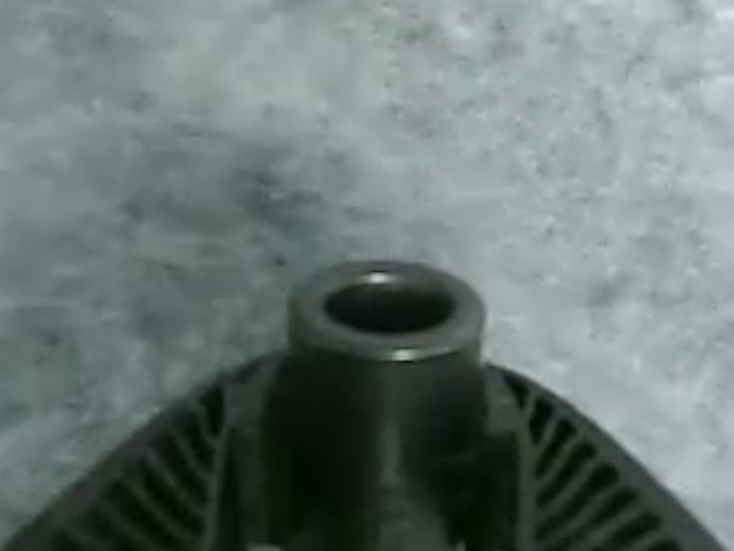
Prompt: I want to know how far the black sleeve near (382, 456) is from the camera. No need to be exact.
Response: about 10 centimeters

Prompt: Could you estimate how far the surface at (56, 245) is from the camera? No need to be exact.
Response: about 17 centimeters

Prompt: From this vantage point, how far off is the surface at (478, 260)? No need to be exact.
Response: about 17 centimeters

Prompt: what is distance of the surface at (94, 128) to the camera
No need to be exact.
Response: about 18 centimeters

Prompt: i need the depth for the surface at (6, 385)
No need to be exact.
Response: about 16 centimeters

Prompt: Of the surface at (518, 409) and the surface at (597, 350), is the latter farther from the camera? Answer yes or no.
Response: yes

